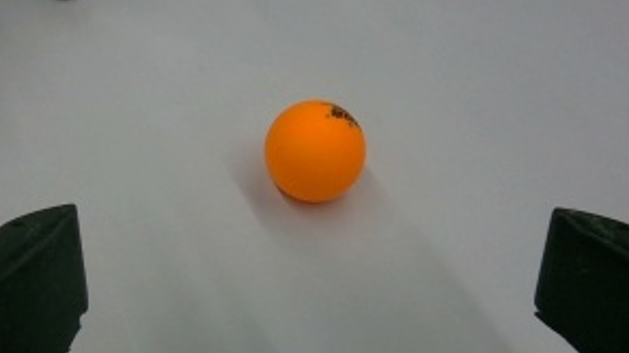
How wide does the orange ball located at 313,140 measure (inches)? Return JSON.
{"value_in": 1.5}
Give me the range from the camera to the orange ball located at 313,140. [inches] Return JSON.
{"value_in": 6.8}
